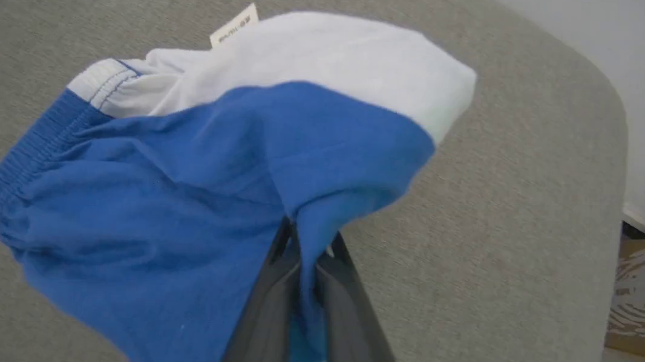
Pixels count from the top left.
Query: Between the spot at pixel [534, 141] and the spot at pixel [68, 303], which is nearer the lens?
Result: spot at pixel [68, 303]
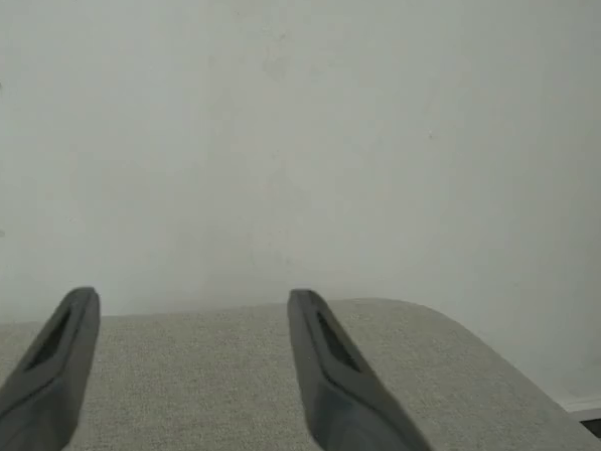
Query: Between the spot at pixel [104, 440] and the spot at pixel [49, 109], which is nearer the lens?
Result: spot at pixel [104, 440]
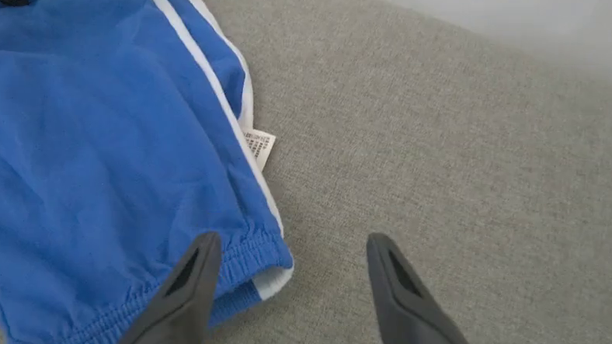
Query: Between the spot at pixel [269, 199] and the spot at pixel [346, 16], which is nearer the lens?
Result: spot at pixel [269, 199]
